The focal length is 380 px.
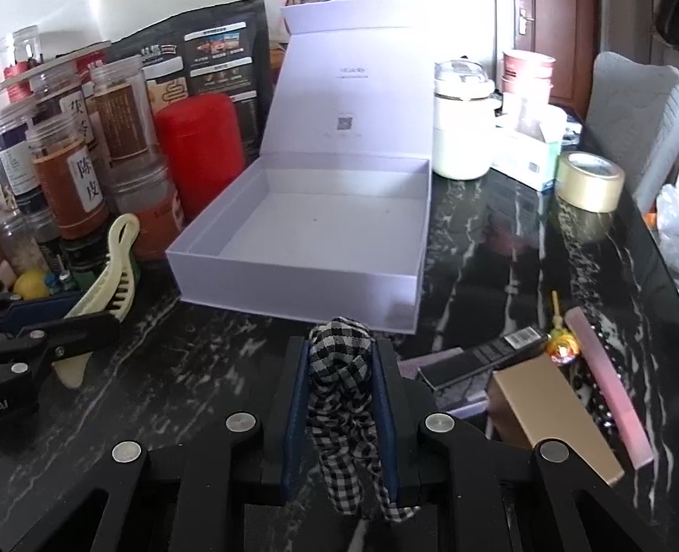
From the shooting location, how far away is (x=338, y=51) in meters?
0.478

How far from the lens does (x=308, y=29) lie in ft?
1.619

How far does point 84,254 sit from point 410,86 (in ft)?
1.419

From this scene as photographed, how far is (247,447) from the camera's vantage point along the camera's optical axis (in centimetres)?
7.3

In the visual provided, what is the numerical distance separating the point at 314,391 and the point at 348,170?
0.387 meters

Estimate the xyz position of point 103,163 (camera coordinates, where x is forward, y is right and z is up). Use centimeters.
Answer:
(34.1, -25.7, 11.8)

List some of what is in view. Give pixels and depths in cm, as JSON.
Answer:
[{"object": "tape roll", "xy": [588, 180], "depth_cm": 40.5}, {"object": "dark marble table", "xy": [225, 353], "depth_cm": 29.8}, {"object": "pink strip", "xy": [607, 384], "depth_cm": 20.4}, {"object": "black-and-white checked fabric scrunchie", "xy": [342, 402], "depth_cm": 11.7}, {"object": "tan box", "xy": [558, 414], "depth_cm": 18.7}]

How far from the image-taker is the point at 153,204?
355mm

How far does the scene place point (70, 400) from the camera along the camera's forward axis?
0.837 ft

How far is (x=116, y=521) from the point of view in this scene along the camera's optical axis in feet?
0.148

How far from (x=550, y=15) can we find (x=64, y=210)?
4117mm

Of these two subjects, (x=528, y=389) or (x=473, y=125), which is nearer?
(x=528, y=389)

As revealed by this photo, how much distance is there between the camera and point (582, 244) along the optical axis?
37.0 cm

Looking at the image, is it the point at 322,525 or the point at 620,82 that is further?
the point at 620,82

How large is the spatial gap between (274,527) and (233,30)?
546 millimetres

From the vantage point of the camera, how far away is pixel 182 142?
375 mm

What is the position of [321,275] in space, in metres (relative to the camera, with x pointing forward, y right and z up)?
(0.284, -0.014, 0.001)

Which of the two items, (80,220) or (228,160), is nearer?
(80,220)
